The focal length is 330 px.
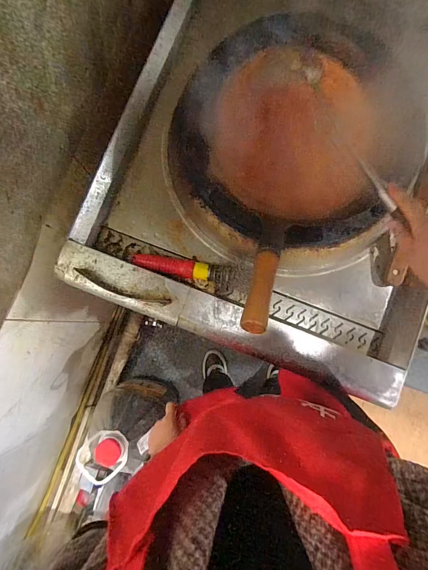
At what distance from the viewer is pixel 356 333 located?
66.9 cm

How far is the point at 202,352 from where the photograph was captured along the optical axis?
1.443m

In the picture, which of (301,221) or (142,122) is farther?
(142,122)

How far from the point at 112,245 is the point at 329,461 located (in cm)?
59.4

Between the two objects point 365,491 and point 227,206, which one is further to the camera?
point 227,206

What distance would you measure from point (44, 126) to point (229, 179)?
37.5 centimetres

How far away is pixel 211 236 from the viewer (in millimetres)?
686

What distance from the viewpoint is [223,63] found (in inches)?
23.25

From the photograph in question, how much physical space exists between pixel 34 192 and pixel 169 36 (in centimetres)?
45.0

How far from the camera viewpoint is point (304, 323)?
67.8cm

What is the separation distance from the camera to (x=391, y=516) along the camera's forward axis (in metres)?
0.212

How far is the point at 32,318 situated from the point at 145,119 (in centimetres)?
55.6

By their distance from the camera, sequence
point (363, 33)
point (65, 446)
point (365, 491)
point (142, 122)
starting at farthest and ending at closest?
point (65, 446), point (142, 122), point (363, 33), point (365, 491)

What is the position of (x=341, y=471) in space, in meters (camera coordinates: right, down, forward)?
(0.095, 0.140, 0.248)

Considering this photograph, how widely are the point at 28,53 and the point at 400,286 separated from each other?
789 millimetres

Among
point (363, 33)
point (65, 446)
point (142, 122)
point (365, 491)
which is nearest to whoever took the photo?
point (365, 491)

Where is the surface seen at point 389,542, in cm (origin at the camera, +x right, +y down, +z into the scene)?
(10.5, 15.4, 19.8)

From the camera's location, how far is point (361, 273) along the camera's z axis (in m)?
0.683

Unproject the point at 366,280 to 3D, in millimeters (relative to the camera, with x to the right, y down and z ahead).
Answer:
(312, -9, 678)

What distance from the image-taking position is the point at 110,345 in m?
1.431

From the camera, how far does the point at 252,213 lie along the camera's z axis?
610 millimetres

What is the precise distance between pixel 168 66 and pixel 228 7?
203 millimetres

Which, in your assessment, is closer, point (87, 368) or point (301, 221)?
point (301, 221)
